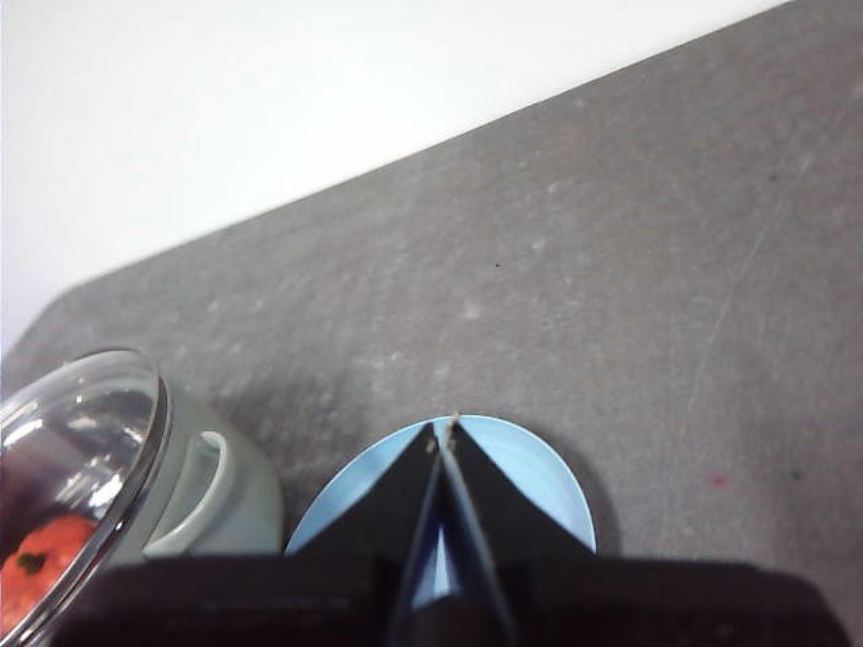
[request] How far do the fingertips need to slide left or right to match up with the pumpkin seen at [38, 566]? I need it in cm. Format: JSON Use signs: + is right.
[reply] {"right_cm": -23.7}
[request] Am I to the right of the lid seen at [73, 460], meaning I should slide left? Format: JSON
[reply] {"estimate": true}
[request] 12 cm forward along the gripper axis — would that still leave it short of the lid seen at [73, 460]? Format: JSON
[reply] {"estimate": true}
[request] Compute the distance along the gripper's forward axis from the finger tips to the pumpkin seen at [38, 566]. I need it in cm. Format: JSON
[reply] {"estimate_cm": 16.7}
